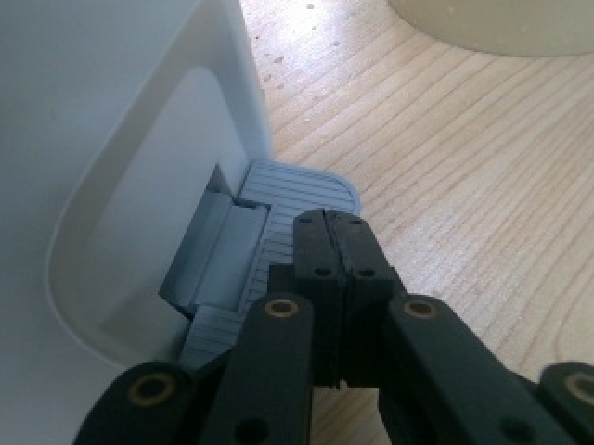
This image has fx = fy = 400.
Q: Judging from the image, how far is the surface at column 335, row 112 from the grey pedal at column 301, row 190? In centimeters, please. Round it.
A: 5 cm
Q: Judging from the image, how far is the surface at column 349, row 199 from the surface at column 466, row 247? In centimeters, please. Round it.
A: 4 cm
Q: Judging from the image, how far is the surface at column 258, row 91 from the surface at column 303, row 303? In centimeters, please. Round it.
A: 7 cm
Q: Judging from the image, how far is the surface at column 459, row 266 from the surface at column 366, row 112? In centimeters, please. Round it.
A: 7 cm
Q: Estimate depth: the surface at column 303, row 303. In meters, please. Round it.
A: 0.07 m
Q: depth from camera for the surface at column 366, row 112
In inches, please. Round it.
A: 6 in
